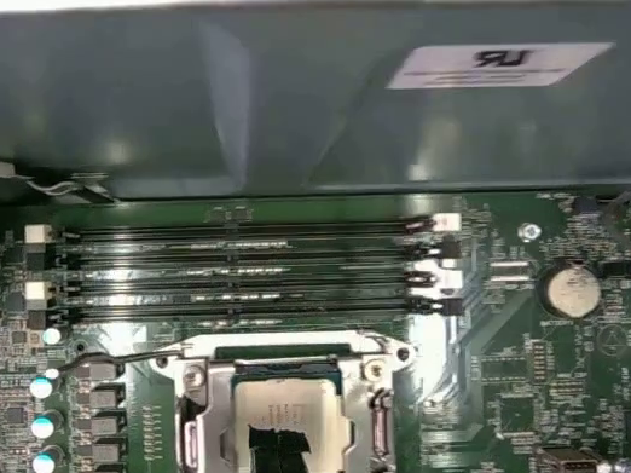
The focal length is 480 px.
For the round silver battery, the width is 22 mm.
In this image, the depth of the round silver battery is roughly 184 mm.
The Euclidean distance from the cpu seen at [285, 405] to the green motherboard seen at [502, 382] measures 88 mm.
